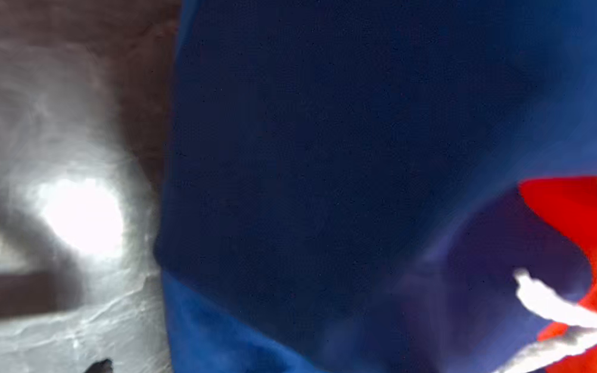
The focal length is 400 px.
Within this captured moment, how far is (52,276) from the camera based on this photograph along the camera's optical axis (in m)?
0.092

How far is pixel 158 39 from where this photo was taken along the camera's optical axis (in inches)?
3.18

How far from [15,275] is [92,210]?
21 mm

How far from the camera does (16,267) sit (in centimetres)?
8.6

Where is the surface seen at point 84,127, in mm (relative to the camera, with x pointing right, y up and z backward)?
(-46, 12, -80)

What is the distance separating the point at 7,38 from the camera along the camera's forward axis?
0.064m

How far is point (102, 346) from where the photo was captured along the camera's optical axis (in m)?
0.113

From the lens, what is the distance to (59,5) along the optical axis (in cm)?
6.7

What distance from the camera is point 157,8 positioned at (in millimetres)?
78

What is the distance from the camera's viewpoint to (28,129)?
0.074 metres

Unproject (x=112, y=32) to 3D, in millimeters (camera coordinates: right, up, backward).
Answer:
(-37, 29, -75)

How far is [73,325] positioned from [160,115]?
2.30 inches

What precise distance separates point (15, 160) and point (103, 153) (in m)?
0.017

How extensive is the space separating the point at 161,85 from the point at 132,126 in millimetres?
11

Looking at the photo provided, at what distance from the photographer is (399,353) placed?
93mm

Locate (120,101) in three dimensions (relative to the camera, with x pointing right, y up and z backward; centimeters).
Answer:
(-3.9, 1.7, -8.2)
